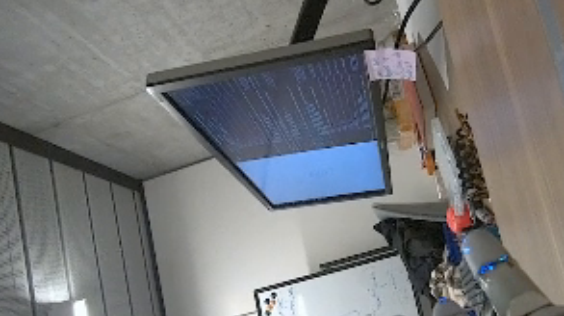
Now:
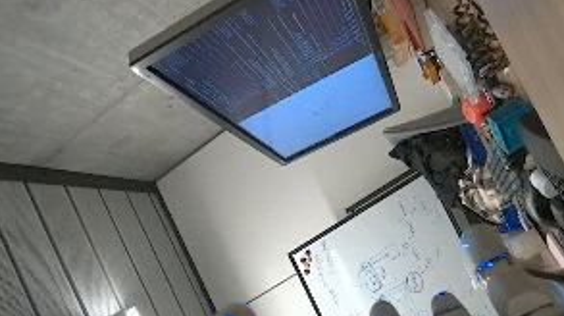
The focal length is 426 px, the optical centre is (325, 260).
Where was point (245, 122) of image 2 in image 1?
[244, 164]
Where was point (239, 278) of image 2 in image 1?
[199, 300]
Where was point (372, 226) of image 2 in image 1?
[341, 288]
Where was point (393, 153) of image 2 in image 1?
[377, 226]
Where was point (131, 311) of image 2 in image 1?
[80, 303]
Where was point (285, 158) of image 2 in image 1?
[274, 205]
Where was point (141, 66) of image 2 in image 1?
[156, 90]
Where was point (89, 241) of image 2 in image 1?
[58, 222]
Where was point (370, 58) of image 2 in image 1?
[373, 144]
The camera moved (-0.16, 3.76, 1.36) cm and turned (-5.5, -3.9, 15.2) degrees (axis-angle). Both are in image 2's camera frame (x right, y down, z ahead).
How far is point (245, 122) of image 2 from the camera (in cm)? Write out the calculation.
In image 1: (244, 164)
Lens distortion: small, but non-square pixels can throw off triangulation
Depth ≈ 96.9 cm
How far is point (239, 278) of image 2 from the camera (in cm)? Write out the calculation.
In image 1: (199, 300)
Lens distortion: small
Corrected for the turn = (199, 300) rotated by (5.5, 3.9, -15.2) degrees = (240, 286)
Disparity in y = 286 - 278 = 8 px, too small to triangulate
Depth ≈ 254.1 cm
